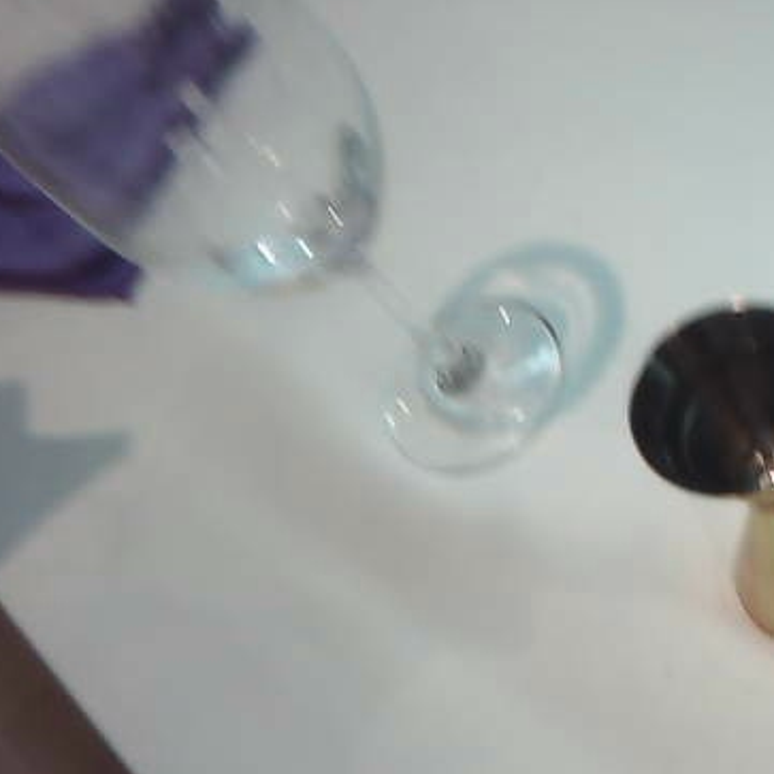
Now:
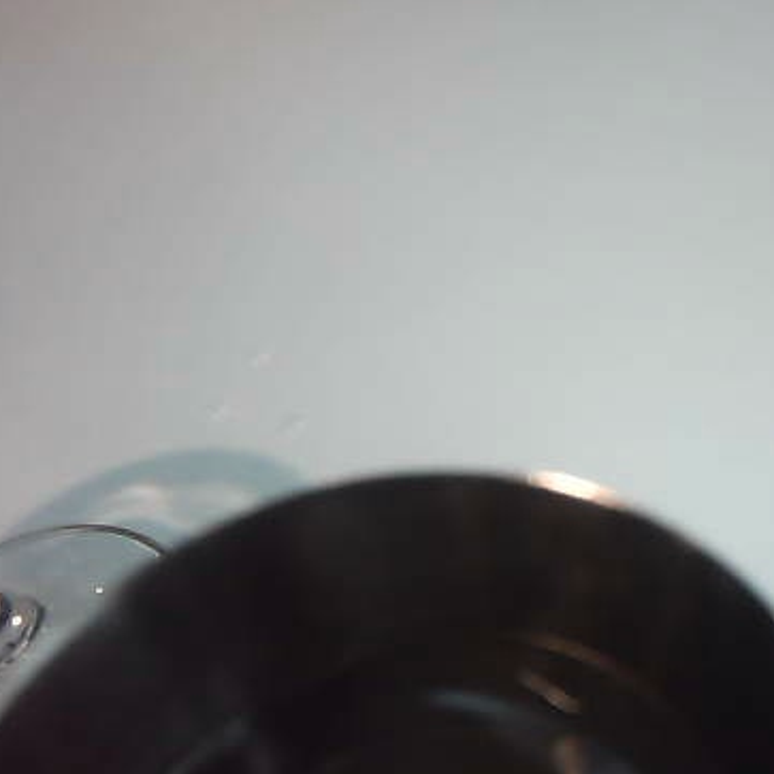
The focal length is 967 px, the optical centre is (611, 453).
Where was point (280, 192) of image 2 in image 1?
[521, 24]
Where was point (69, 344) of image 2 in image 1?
[423, 175]
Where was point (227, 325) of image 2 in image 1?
[520, 143]
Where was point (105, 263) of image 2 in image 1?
[421, 108]
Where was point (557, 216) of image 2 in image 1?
[730, 8]
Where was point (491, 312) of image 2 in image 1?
[696, 101]
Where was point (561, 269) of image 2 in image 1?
[740, 56]
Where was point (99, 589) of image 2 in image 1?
[509, 329]
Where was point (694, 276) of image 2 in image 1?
out of view
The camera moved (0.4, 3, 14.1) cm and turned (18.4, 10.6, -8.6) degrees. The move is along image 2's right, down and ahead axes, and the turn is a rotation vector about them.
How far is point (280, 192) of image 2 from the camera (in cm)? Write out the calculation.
In image 1: (521, 24)
Lens distortion: small
Without the rotation = (521, 24) rotated by (-18.4, -10.6, 8.6) degrees = (390, 331)
Shift in y = 331 - 192 = 139 px
Pixels from centre = 331 - 453 = -122 px
Depth = (focal length · move down - pixels from centre · move ahead) / shift = (967 · 3 - (-122) · 14.1) / 139 = (2901 - (-1720.2)) / 139 = 4621.2 / 139 = 33.2 cm
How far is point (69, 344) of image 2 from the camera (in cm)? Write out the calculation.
In image 1: (423, 175)
Lens distortion: small
Without the rotation = (423, 175) rotated by (-18.4, -10.6, 8.6) degrees = (262, 448)
Shift in x = 262 - 69 = 193 px
Pixels from centre = 262 - 611 = -349 px
Depth = (focal length · move right - pixels from centre · move ahead) / shift = (967 · 0.4 - (-349) · 14.1) / 193 = (386.8 - (-4920.9)) / 193 = 5307.7 / 193 = 27.5 cm
